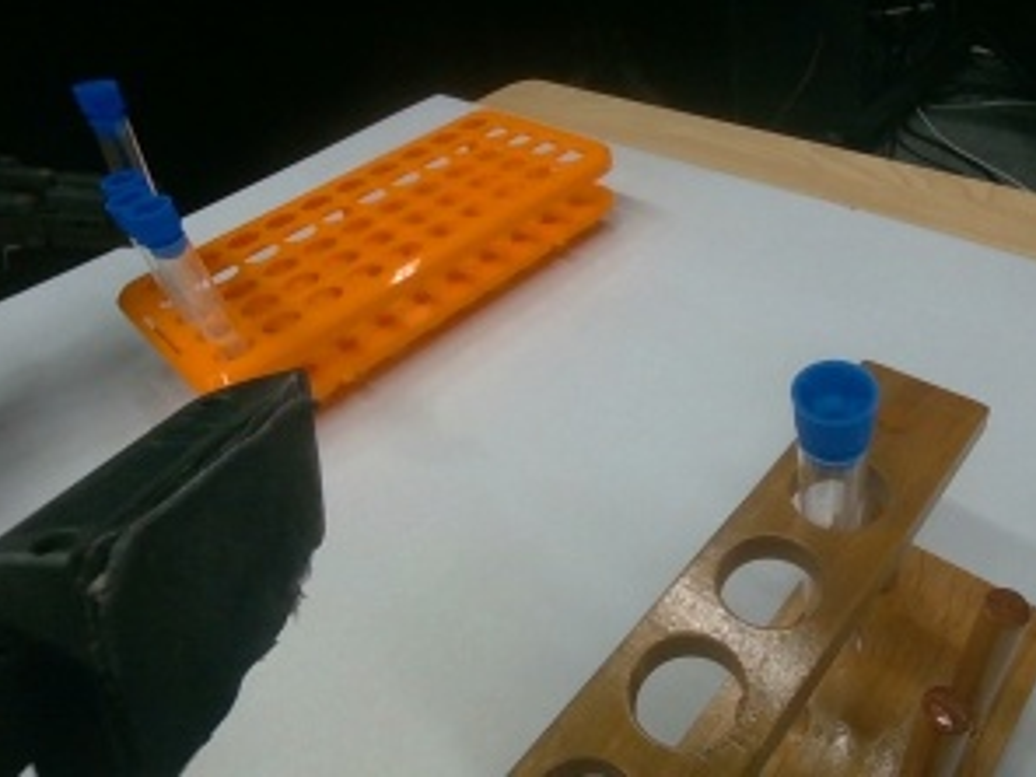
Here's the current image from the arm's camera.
With the blue-capped test tube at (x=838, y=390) as the reference, the orange rack at (x=348, y=274) lies to the left in the picture.
toward the orange rack at (x=348, y=274), the camera-relative depth direction for the blue-capped test tube: farther
